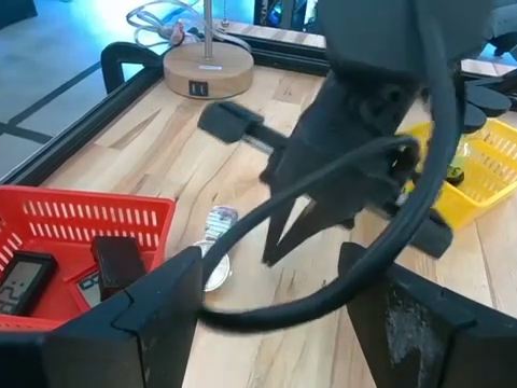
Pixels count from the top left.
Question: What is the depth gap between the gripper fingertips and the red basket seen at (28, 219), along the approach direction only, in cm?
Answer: 17.4cm

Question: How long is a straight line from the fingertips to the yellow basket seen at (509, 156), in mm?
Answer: 401mm

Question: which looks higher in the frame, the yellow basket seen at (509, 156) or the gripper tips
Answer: the yellow basket seen at (509, 156)

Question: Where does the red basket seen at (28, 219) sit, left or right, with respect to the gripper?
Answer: left

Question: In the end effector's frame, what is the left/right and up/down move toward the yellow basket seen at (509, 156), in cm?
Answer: 28.5cm to the right and 3.3cm down

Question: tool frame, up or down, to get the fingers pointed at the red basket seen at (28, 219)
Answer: down

